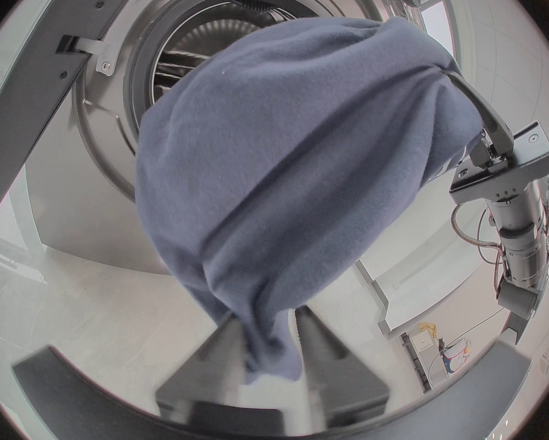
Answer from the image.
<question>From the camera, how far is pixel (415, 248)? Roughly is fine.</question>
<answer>It's about 175 centimetres away.</answer>
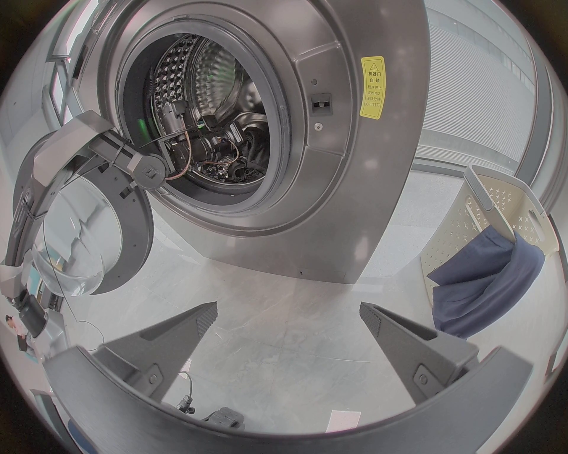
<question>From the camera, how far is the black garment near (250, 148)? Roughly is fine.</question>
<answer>It's about 31 centimetres away.</answer>
